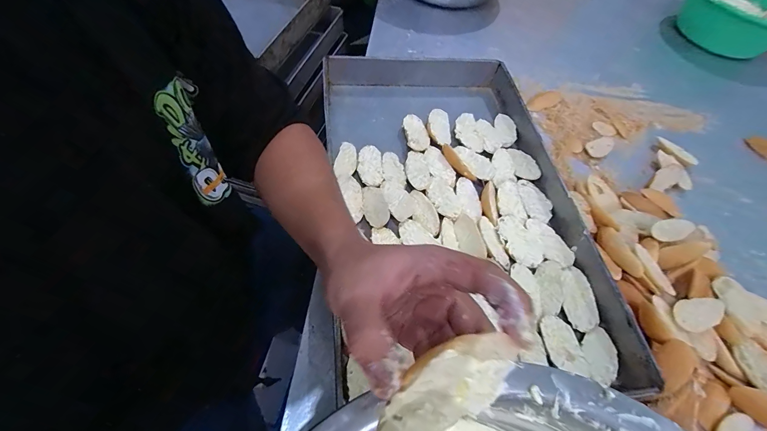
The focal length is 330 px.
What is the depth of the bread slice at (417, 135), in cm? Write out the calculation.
Opposite edges: (411, 114), (421, 151)
Physical size ~ 7.2 cm
Apparent size = sqrt((421 - 411)**2 + (151 - 114)**2) = 38 px
Distance = focal length * physical size / apparent size = 330 * 7.2 / 38 = 62.5 cm
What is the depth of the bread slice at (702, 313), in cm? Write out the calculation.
Opposite edges: (672, 315), (725, 310)
Physical size ~ 6.9 cm
Apparent size = sqrt((725 - 672)**2 + (315 - 310)**2) = 53 px
Distance = focal length * physical size / apparent size = 330 * 6.9 / 53 = 43.0 cm
